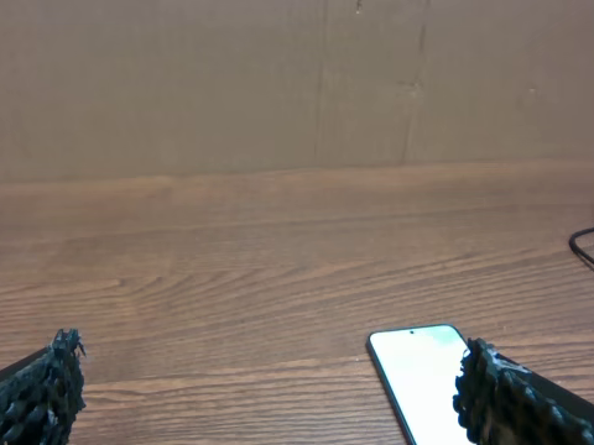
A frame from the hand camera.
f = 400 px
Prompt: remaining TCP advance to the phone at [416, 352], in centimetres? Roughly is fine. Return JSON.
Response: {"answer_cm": 16}

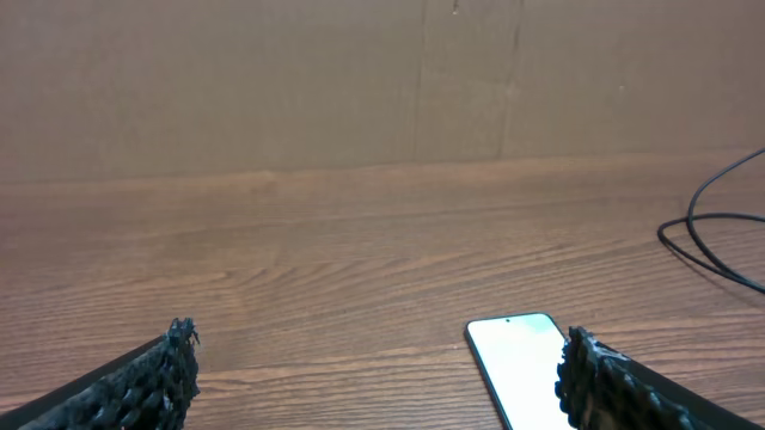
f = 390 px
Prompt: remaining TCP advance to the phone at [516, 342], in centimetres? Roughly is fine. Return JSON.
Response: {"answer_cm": 16}

